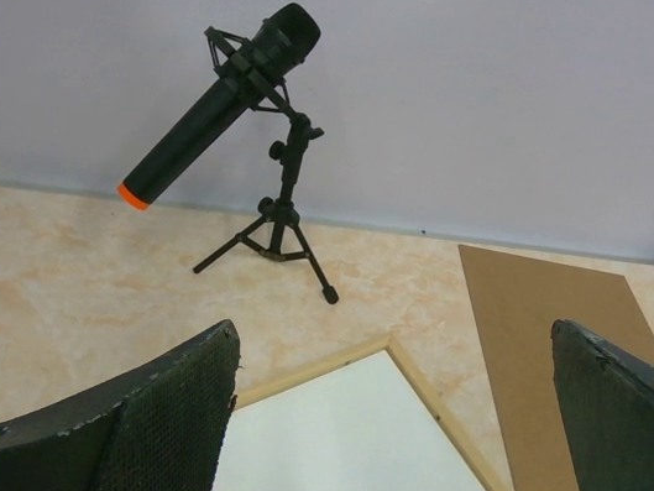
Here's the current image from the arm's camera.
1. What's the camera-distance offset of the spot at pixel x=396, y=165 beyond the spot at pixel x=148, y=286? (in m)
0.111 m
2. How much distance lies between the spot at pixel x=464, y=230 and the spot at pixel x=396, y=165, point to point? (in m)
0.175 m
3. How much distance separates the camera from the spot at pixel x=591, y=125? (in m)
0.701 m
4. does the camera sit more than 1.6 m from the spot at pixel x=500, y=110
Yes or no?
no
